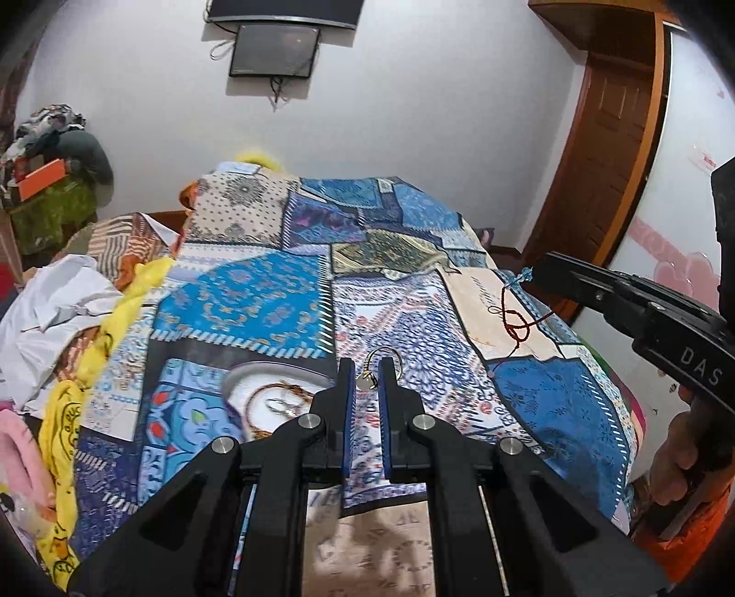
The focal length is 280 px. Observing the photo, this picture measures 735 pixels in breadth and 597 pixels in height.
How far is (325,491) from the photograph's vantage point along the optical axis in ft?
0.585

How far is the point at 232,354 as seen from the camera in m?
0.267

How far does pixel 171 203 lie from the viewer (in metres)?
1.218

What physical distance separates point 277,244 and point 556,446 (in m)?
0.579

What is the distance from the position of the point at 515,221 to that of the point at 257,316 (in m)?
2.260

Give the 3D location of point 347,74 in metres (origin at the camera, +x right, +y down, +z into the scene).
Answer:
(-0.107, -1.107, 1.086)

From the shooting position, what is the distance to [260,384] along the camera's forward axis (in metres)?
0.231

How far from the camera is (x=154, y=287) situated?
39.2 cm

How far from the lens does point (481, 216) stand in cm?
191.9

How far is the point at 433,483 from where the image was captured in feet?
0.192

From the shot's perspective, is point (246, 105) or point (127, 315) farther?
point (246, 105)

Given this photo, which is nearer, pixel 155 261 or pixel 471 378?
pixel 471 378

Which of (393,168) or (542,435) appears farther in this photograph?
(393,168)

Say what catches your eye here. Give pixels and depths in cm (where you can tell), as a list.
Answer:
- heart-shaped white tray (251, 381): 23.0 cm
- wooden door (597, 160)
- cord (515, 316)
- patchwork bedspread (413, 275): 43.5 cm
- charm (367, 380)

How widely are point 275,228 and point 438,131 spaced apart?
1.307m

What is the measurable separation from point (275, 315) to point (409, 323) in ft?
0.529

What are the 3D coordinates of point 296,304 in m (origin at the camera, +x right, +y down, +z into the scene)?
(-0.091, 0.011, 0.349)

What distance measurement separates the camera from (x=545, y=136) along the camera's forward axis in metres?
1.564
